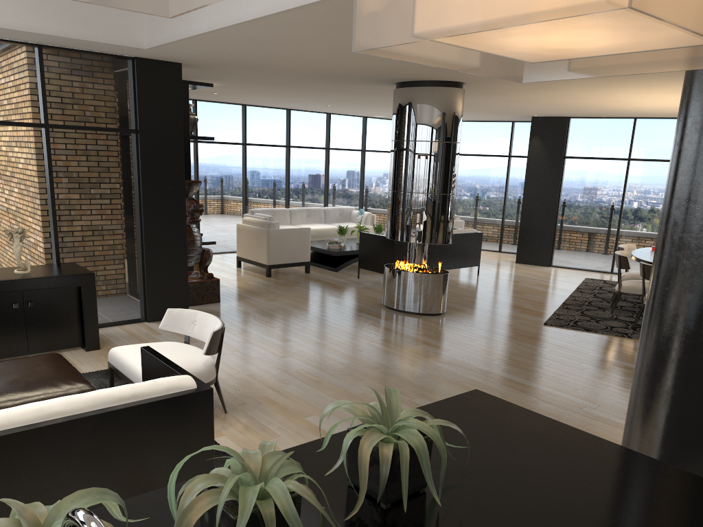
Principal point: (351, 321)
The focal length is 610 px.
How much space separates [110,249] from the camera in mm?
6376

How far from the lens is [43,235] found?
5.94 m

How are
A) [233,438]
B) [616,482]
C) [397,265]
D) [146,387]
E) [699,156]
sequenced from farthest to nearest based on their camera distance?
[397,265] > [233,438] > [146,387] > [699,156] > [616,482]

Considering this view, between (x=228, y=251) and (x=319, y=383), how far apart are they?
717cm

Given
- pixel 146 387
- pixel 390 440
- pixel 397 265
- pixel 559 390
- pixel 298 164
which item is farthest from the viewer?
pixel 298 164

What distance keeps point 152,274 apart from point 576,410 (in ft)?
14.8

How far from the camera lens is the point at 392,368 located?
556cm

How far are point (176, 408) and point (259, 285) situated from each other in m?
6.12

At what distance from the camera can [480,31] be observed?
0.93 meters

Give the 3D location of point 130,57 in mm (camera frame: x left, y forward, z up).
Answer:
(2194, 6025, 2628)

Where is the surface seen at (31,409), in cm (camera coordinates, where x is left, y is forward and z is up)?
(132, 250, -36)

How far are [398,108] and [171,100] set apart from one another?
259 cm

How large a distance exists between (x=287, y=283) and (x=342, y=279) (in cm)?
94

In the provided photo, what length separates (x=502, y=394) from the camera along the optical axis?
504cm

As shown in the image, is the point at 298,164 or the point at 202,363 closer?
the point at 202,363

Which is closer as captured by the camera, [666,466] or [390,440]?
[390,440]

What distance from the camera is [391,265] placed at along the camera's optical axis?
7813mm

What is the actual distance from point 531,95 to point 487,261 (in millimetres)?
4461

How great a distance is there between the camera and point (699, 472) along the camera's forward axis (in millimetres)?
2559

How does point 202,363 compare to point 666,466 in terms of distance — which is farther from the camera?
point 202,363

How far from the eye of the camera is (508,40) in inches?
44.7

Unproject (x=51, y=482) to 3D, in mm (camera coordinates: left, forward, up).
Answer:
(1255, 2533, -674)

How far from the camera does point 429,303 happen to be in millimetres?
7470
